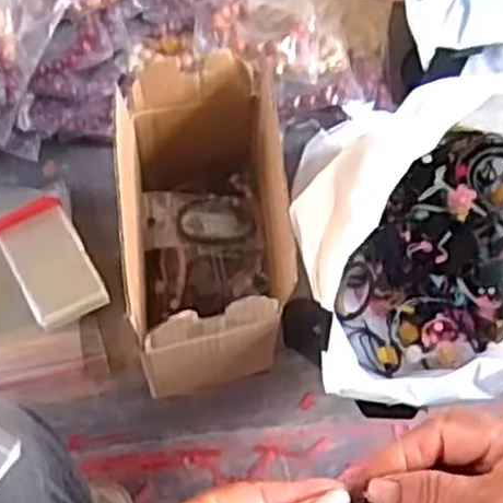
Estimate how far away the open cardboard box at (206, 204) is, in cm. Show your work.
Edge pixels: (165, 60), (209, 390)
Physical span ≈ 25.9 cm
Span in the image = √((209 − 165)² + (390 − 60)²) = 333 px
Focal length ≈ 810 px
Depth = focal length × physical span / span in the image = 810 × 25.9 / 333 = 63.0 cm
